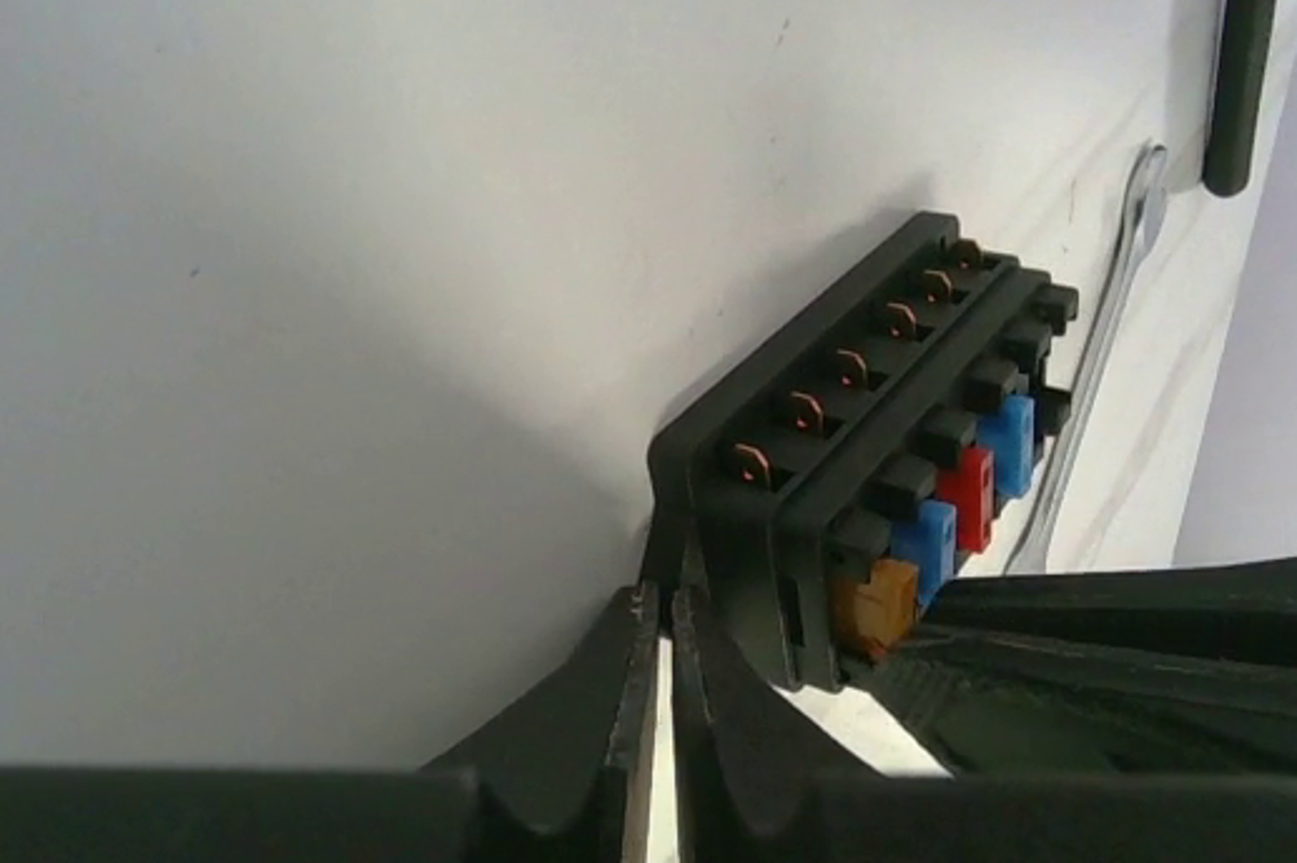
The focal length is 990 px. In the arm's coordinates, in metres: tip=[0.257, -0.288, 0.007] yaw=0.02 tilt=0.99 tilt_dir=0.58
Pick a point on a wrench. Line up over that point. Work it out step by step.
Wrench: pixel (1145, 191)
Going straight down, the gripper lands at: (621, 596)
Gap right in the picture ≈ 0.266 m
Gap up in the picture ≈ 0.032 m
Picture right, in the arm's axes = (cos(yaw), sin(yaw)) = (cos(0.02), sin(0.02)) = (1.000, 0.020)
Picture up, in the arm's axes = (-sin(yaw), cos(yaw)) = (-0.020, 1.000)
Move = gap right × picture right + gap up × picture up = 0.266 × (1.000, 0.020) + 0.032 × (-0.020, 1.000) = (0.265, 0.037) m
Goal = tip + move = (0.257, -0.288) + (0.265, 0.037) = (0.522, -0.251) m
Distance to move = √(0.265² + 0.037²) = 0.268 m
Lined up to begin with (within 0.02 m)? 0.268 ≥ 0.02, so no
